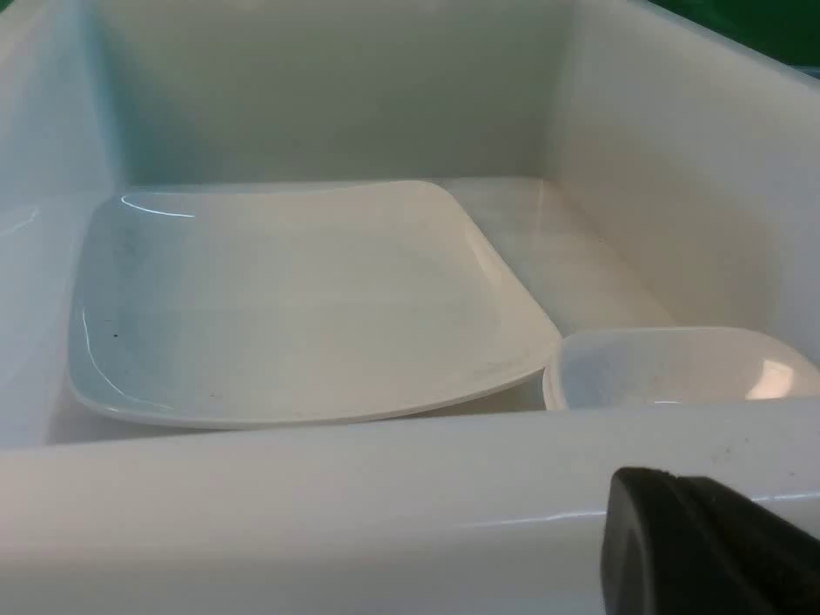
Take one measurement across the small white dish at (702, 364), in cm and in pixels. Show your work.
Real size ≈ 11.6 cm
Opposite edges: (544, 371), (805, 358)
Size in pixels = sqrt((805 - 544)^2 + (371 - 358)^2) = 261 px
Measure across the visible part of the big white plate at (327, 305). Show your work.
Real size ≈ 24.6 cm
Opposite edges: (73, 314), (530, 296)
Size in pixels = sqrt((530 - 73)^2 + (314 - 296)^2) = 457 px
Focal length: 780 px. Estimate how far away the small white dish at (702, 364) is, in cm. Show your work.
Distance = focal length * real size / size in pixels = 780 * 11.6 / 261 = 34.7 cm
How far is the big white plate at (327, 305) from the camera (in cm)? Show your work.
Distance = focal length * real size / size in pixels = 780 * 24.6 / 457 = 42.0 cm
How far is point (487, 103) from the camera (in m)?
0.59
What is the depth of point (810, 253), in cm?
35.6
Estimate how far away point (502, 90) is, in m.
0.58
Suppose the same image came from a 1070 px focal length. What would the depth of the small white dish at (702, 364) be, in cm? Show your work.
Distance = focal length * real size / size in pixels = 1070 * 11.6 / 261 = 47.6 cm
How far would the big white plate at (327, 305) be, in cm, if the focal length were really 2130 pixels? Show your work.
Distance = focal length * real size / size in pixels = 2130 * 24.6 / 457 = 114.7 cm
